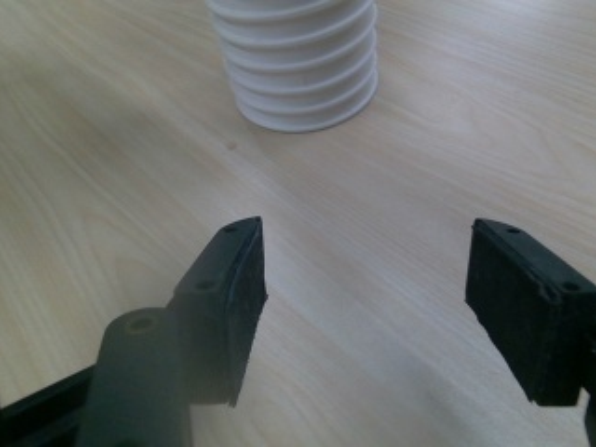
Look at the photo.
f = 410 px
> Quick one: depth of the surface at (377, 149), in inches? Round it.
8
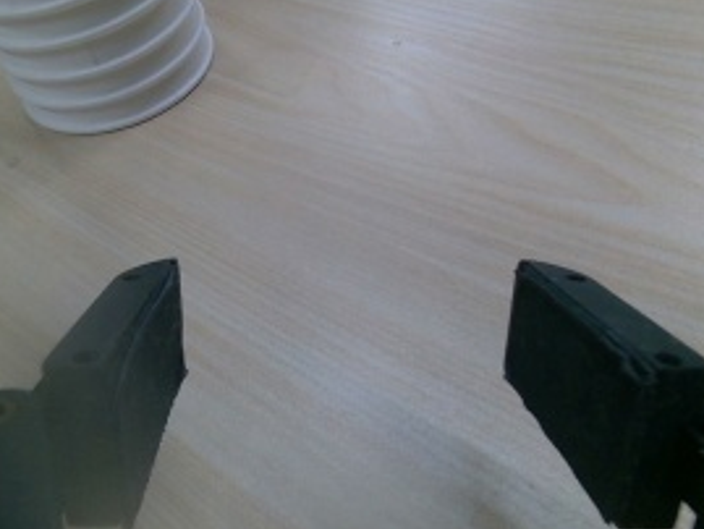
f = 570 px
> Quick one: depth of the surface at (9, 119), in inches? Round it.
9
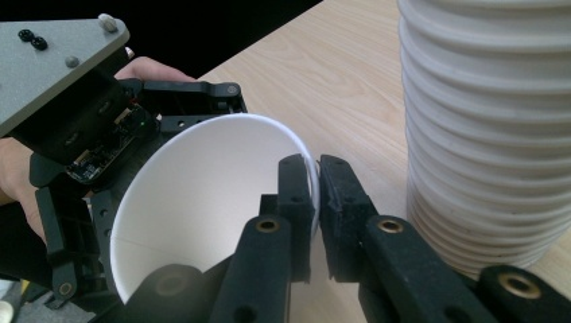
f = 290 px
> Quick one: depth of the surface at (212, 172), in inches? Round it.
6
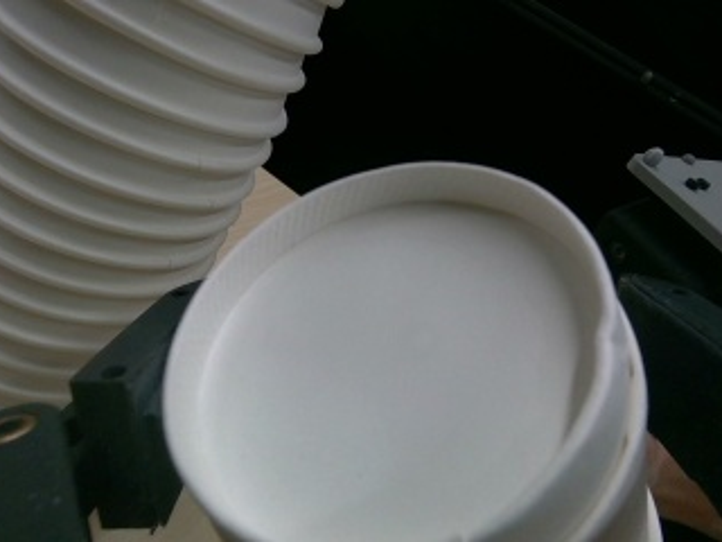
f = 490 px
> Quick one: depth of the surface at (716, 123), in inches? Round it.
23
